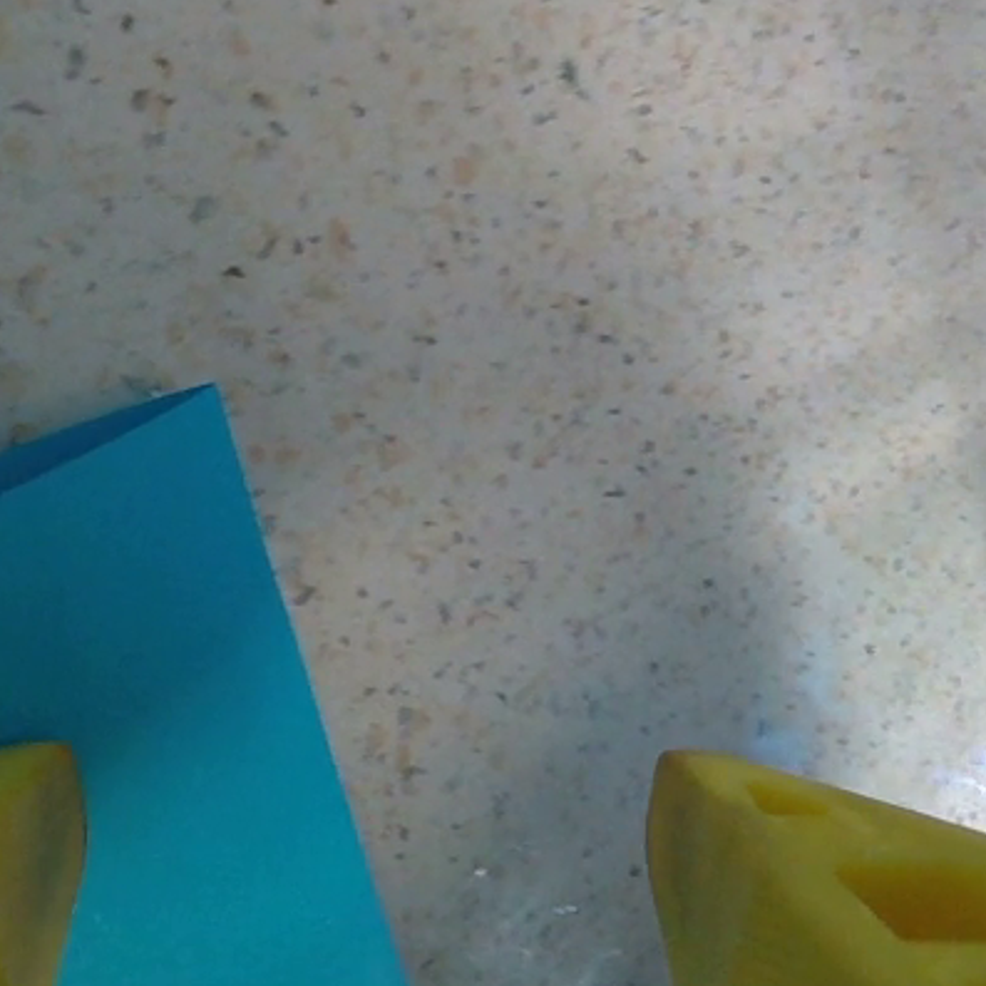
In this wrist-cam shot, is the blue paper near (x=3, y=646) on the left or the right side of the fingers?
left
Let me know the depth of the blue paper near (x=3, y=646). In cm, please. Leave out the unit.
9.5
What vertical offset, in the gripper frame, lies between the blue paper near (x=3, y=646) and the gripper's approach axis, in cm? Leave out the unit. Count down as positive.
-1.2
